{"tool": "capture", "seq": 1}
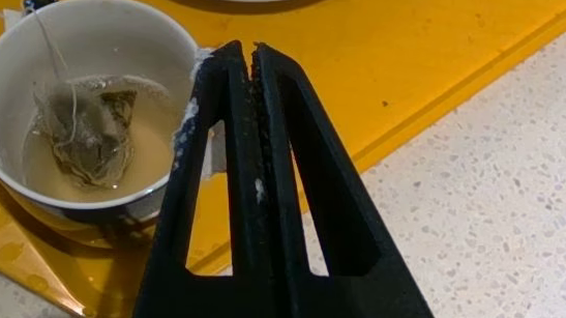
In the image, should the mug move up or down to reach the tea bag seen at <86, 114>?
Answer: down
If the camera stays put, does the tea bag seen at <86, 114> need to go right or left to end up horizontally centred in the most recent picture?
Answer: right
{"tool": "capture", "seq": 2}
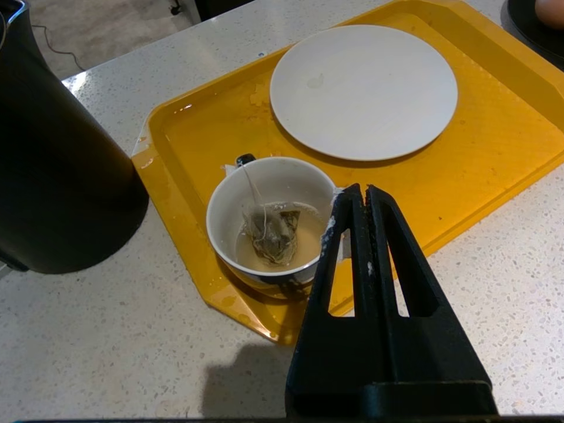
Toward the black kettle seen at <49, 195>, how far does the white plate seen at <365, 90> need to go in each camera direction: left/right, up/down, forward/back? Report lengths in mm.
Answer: 242 left, 127 down, 158 back
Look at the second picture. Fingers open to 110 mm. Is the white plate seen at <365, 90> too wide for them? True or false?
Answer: True.
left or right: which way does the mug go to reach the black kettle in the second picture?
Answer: left
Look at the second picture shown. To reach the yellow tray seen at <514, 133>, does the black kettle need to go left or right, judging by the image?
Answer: right
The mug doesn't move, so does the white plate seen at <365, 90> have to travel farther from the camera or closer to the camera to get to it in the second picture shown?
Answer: closer
